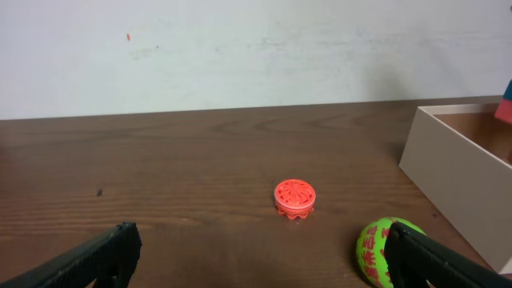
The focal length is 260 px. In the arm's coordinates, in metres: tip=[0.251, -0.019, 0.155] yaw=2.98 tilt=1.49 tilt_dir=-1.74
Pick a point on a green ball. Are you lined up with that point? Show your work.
Green ball: at (370, 244)
Spot straight below the gripper: below the image
Offset right in the image ≈ 0.100 m
Offset up in the image ≈ 0.088 m
Image right, in the arm's axes = (cos(yaw), sin(yaw)) = (cos(2.98), sin(2.98)) = (-0.987, 0.161)
Image up, in the arm's axes = (-sin(yaw), cos(yaw)) = (-0.161, -0.987)
Move = offset right · image right + offset up · image up = 0.100 · (-0.987, 0.161) + 0.088 · (-0.161, -0.987) = (-0.113, -0.071) m
Goal = tip + move = (0.251, -0.019) + (-0.113, -0.071) = (0.138, -0.090) m
Length of the move = √((-0.113)² + (-0.071)²) = 0.133 m
Lined up (within 0.02 m)? 0.133 ≥ 0.02, so no
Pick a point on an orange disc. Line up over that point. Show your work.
Orange disc: at (294, 192)
Spot straight below the gripper: below the image
Offset right in the image ≈ 0.045 m
Offset up in the image ≈ 0.190 m
Image right, in the arm's axes = (cos(yaw), sin(yaw)) = (cos(2.98), sin(2.98)) = (-0.987, 0.161)
Image up, in the arm's axes = (-sin(yaw), cos(yaw)) = (-0.161, -0.987)
Move = offset right · image right + offset up · image up = 0.045 · (-0.987, 0.161) + 0.190 · (-0.161, -0.987) = (-0.075, -0.180) m
Goal = tip + move = (0.251, -0.019) + (-0.075, -0.180) = (0.176, -0.199) m
Length of the move = √((-0.075)² + (-0.180)²) = 0.195 m
Lined up before the move (within 0.02 m)? 0.195 ≥ 0.02, so no
